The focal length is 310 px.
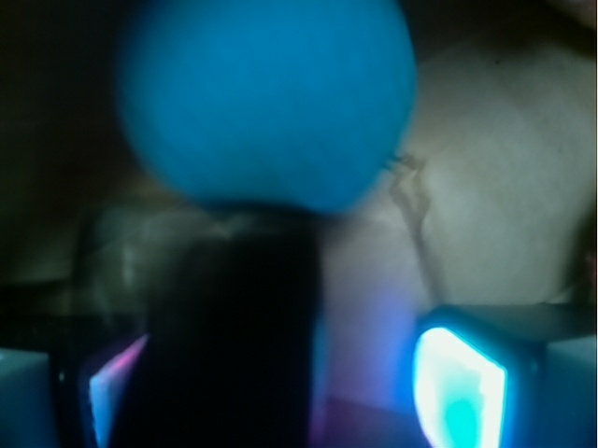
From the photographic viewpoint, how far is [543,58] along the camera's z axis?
0.205 feet

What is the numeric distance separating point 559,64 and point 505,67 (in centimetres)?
1.2

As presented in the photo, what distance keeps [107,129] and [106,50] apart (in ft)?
0.06

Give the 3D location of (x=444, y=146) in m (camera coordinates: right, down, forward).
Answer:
(0.036, -0.018, 0.067)

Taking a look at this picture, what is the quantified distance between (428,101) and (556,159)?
0.101 ft

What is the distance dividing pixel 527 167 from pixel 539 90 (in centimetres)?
1.8

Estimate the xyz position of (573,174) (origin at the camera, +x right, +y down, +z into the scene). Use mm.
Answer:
(63, -12, 61)

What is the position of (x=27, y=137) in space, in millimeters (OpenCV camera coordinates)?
(-66, -23, 74)

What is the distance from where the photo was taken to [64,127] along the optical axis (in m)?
0.07

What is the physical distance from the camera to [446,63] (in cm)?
6.7

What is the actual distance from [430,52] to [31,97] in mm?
100

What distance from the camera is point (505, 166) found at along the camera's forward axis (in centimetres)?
6.5

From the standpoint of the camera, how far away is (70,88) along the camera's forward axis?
0.07m

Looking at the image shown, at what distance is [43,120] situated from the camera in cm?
7.4

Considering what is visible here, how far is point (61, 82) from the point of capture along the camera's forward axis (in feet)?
0.24

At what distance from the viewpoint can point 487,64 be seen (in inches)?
2.57

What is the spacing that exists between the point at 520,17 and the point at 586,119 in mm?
28

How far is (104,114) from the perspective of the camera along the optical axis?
7.2cm
